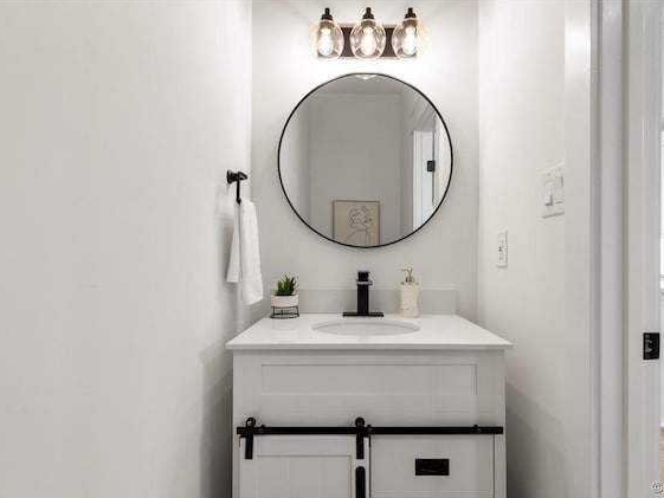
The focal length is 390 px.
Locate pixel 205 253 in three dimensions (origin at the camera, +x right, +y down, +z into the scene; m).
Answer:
(-0.38, 0.01, 1.20)

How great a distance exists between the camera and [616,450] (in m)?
0.87

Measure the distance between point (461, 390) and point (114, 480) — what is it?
2.86 feet

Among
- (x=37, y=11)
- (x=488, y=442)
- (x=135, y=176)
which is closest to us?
(x=37, y=11)

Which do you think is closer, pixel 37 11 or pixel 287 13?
pixel 37 11

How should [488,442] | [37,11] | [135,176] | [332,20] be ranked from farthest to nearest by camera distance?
[332,20] > [488,442] > [135,176] > [37,11]

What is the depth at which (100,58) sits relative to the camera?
69 centimetres

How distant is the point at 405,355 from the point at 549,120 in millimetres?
792

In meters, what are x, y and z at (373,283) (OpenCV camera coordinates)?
(0.19, 0.15, 1.74)

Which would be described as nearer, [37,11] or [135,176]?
[37,11]

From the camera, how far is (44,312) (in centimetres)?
57

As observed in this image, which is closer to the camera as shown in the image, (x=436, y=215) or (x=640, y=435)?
(x=640, y=435)

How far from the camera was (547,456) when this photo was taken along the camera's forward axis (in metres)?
1.10

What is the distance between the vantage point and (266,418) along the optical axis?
1143mm

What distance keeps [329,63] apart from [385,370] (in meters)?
1.36

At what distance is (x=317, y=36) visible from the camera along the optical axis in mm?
1713

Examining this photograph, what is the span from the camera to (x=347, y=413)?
1139mm

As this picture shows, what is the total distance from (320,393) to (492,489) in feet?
1.84

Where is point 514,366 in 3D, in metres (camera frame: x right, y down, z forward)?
(0.65, 0.42, 1.36)

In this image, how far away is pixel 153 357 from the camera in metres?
0.87

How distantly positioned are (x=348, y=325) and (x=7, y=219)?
4.05 ft

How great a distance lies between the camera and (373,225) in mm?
1754

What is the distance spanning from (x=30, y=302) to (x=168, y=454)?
59cm
